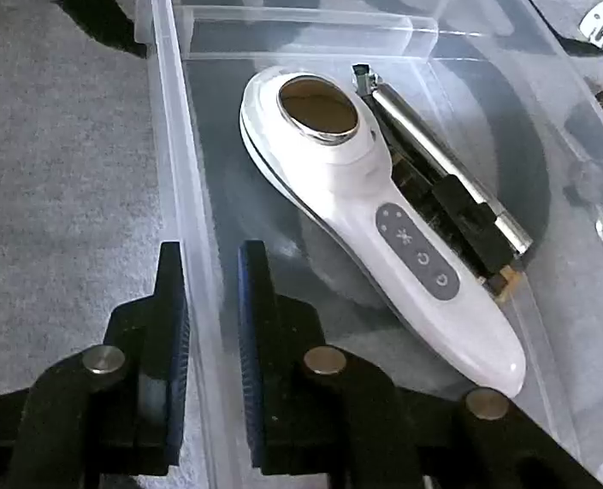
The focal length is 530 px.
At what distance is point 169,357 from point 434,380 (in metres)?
0.127

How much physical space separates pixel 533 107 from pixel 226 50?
141 mm

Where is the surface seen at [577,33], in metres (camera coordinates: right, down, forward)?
(0.217, -0.143, 0.336)

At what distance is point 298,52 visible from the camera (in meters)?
0.240

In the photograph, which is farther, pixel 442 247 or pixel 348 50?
pixel 348 50

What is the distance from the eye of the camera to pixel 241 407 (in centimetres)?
9.9

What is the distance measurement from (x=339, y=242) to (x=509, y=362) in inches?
3.03

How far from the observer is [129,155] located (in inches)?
7.57

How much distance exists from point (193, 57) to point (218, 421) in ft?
0.580

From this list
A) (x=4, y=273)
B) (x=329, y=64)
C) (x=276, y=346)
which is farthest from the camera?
(x=329, y=64)

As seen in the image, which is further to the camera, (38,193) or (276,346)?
(38,193)

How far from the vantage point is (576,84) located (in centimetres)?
17.7

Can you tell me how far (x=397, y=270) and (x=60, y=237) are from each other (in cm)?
11.7

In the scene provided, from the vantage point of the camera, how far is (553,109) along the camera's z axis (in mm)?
190

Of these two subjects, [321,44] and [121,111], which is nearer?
[121,111]

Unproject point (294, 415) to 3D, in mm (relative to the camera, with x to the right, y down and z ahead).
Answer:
(0, 26, 78)

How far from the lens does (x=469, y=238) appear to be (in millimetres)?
196

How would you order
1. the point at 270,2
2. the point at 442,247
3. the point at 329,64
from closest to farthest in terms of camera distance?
the point at 442,247, the point at 270,2, the point at 329,64

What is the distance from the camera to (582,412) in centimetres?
19.4

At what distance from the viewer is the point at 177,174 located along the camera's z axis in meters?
0.113

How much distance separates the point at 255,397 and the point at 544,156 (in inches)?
6.59

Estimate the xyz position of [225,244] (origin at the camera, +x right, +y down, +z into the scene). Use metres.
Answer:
(-0.027, 0.000, 0.187)

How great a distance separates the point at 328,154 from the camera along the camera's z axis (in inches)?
6.73
